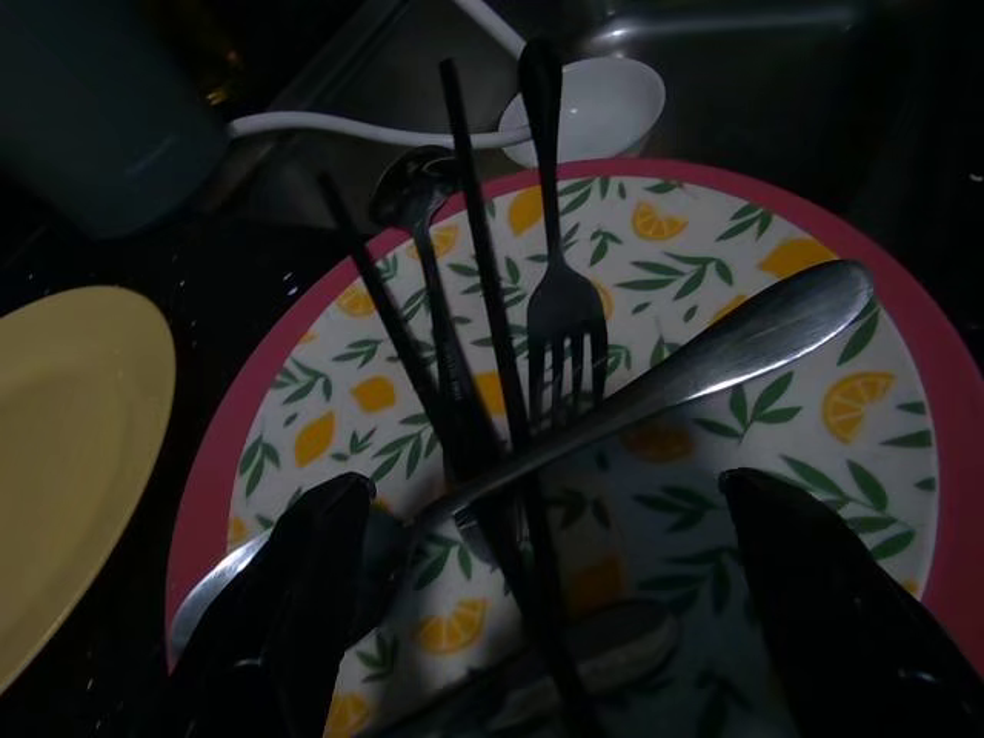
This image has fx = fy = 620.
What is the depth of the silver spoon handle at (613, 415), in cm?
15.1
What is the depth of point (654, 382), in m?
0.152
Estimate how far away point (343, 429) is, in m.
0.192
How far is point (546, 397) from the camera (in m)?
0.174
